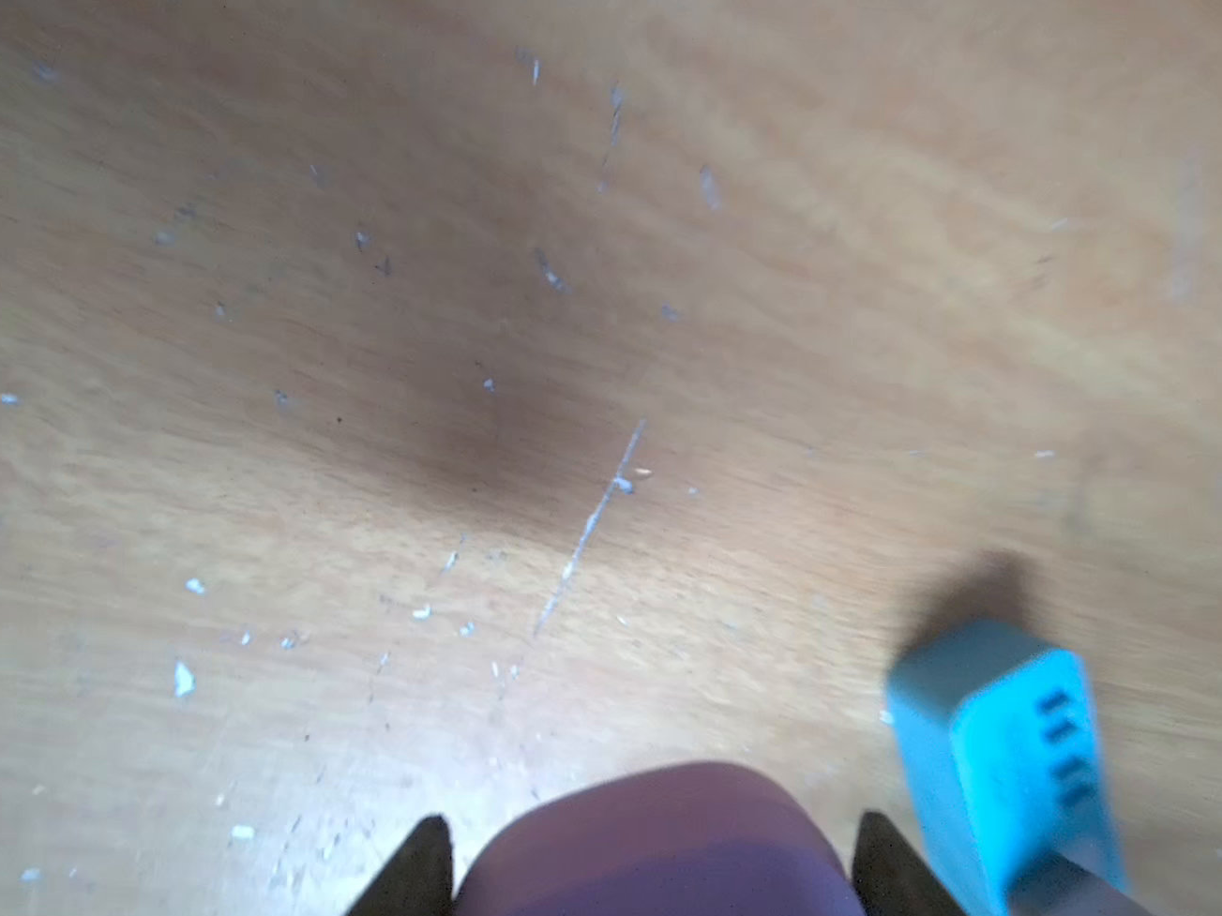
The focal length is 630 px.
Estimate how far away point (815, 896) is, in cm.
7.6
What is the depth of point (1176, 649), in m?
0.25
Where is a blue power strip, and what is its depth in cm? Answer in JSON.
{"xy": [988, 700], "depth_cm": 18.2}
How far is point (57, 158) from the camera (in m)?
0.13
